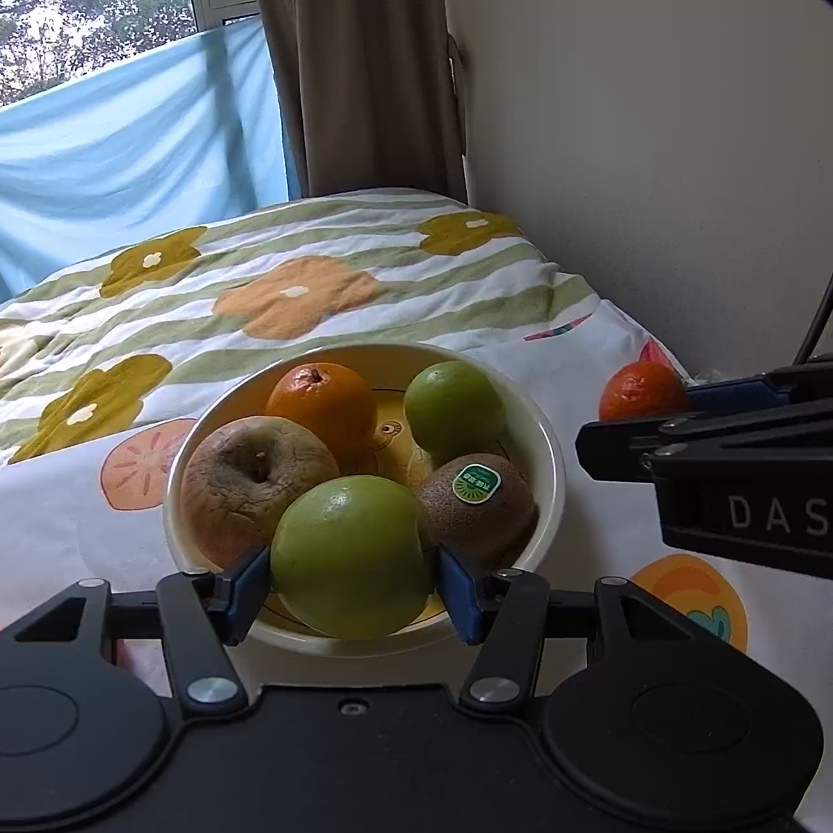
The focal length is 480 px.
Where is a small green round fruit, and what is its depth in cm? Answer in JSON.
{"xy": [349, 565], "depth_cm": 12.7}
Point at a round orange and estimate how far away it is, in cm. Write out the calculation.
Position in the image: (324, 397)
Edge pixels: (286, 373), (371, 439)
Apparent size = √((371 − 286)² + (439 − 373)²) = 108 px
Actual size ≈ 5.8 cm
Depth = focal length × actual size ÷ apparent size = 480 × 5.8 ÷ 108 = 25.8 cm
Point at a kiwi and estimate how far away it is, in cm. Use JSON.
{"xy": [477, 533], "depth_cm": 19.4}
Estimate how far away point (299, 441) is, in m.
0.202
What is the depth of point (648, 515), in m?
0.224
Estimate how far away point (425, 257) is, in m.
0.846
